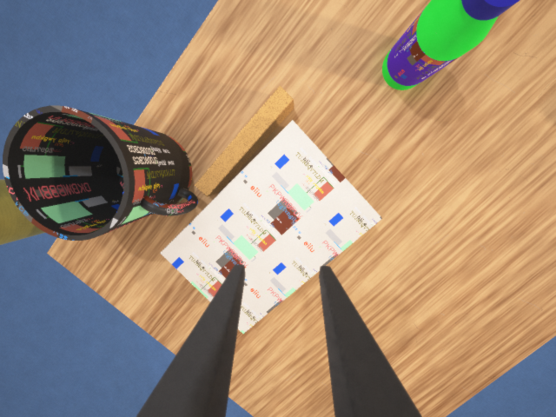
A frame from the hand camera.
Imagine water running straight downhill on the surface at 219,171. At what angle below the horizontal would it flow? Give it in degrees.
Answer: 0
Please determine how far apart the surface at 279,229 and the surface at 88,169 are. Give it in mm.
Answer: 208
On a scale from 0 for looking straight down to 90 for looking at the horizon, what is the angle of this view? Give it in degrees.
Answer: 11
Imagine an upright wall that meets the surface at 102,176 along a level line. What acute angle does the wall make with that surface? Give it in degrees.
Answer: 2
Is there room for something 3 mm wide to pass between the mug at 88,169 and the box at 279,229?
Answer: Yes
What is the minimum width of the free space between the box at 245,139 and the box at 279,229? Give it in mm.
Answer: 8
